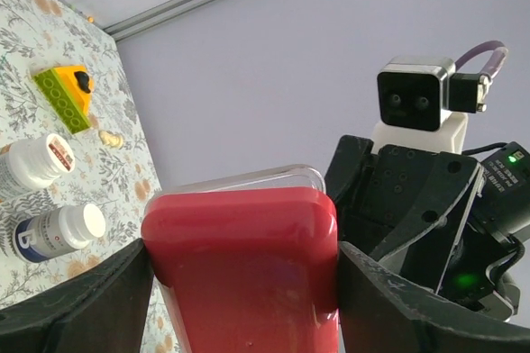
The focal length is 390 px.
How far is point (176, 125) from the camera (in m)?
0.895
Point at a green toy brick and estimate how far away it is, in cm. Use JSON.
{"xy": [51, 86], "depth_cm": 54.6}
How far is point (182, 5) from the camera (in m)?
0.852
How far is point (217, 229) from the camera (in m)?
0.118
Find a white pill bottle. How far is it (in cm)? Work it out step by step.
Position in the image: (20, 168)
Edge pixels: (1, 148), (19, 196)
Size in the image = sqrt((19 - 1)^2 + (196 - 148)^2) = 51 px
Real size ≈ 4.6 cm
Distance = focal length * real size / size in the image = 390 * 4.6 / 51 = 35.2 cm
